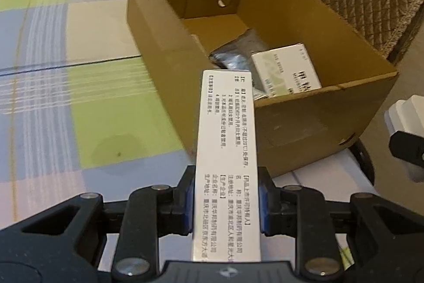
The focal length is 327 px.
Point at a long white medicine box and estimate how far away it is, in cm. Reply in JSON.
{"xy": [227, 153], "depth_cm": 13.7}
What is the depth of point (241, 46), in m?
0.441
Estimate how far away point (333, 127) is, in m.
0.329
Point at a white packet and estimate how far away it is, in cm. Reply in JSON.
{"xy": [284, 72], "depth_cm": 37.4}
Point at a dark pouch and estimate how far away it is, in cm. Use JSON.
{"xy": [237, 51], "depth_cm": 43.2}
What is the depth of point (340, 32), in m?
0.396
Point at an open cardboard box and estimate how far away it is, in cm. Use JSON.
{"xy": [321, 123], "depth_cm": 30.5}
